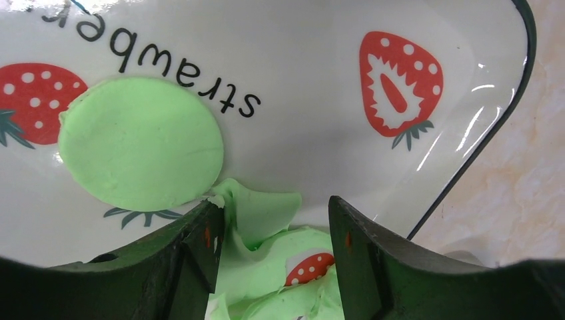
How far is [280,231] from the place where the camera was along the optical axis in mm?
166

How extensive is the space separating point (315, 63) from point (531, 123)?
162 millimetres

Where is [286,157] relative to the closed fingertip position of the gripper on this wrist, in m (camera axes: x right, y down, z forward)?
(0.006, -0.023, 0.000)

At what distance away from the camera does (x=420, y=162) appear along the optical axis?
174mm

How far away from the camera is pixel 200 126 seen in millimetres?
129

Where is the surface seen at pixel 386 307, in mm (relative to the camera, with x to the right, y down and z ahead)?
(25, 35, 70)

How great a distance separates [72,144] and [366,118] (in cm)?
13.5

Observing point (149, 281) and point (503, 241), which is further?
point (503, 241)

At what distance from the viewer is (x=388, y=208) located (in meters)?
0.183

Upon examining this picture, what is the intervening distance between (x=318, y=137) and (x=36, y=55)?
122 millimetres

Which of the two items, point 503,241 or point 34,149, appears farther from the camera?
point 503,241

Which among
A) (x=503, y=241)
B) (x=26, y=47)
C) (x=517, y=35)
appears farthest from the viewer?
(x=503, y=241)

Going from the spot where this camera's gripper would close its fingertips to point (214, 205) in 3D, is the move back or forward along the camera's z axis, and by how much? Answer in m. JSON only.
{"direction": "back", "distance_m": 0.021}

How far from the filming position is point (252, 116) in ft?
0.445

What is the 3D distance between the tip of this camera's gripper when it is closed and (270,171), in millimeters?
16

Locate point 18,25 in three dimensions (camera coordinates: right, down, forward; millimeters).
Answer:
(-94, -48, 101)

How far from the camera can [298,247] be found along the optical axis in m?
0.174

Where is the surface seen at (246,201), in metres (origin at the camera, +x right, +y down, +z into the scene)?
(-0.019, 0.021, 0.149)

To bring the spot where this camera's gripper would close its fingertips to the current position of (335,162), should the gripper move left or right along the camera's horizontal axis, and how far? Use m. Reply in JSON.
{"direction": "right", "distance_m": 0.033}

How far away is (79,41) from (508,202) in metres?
0.285

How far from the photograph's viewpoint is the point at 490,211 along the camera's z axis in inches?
8.57

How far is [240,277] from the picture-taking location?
0.552 ft

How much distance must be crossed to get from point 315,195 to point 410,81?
7.9cm

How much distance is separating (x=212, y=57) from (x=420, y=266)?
107 millimetres

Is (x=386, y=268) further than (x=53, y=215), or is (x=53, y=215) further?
(x=53, y=215)

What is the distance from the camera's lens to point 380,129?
0.157 metres

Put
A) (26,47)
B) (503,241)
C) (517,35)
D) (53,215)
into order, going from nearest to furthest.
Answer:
(26,47) < (53,215) < (517,35) < (503,241)
